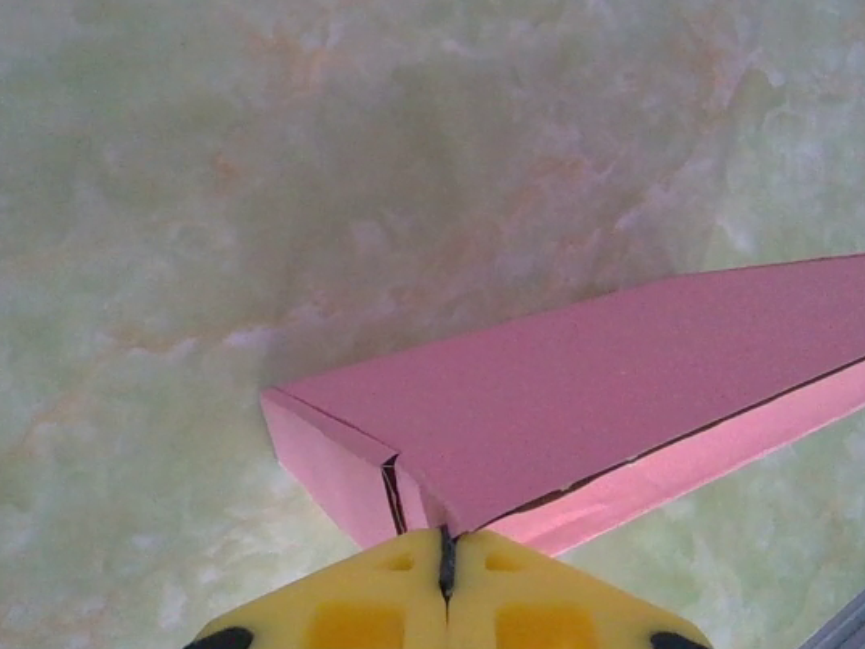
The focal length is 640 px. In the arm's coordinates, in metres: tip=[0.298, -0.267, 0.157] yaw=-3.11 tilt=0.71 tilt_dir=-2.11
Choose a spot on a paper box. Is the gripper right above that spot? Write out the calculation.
Paper box: pixel (543, 429)
Spot straight below the gripper: (377, 487)
Offset right in the image ≈ 0.033 m
Offset up in the image ≈ 0.011 m
Image right, in the arm's axes = (cos(yaw), sin(yaw)) = (cos(-3.11), sin(-3.11)) = (-1.000, -0.032)
Image up, in the arm's axes = (-sin(yaw), cos(yaw)) = (0.032, -1.000)
Move = offset right * image right + offset up * image up = 0.033 * (-1.000, -0.032) + 0.011 * (0.032, -1.000) = (-0.033, -0.012) m
New position = tip + move = (0.298, -0.267) + (-0.033, -0.012) = (0.265, -0.279) m
Distance to move = sqrt((-0.033)^2 + (-0.012)^2) = 0.035 m
Lined up (within 0.02 m)? 0.035 >= 0.02, so no
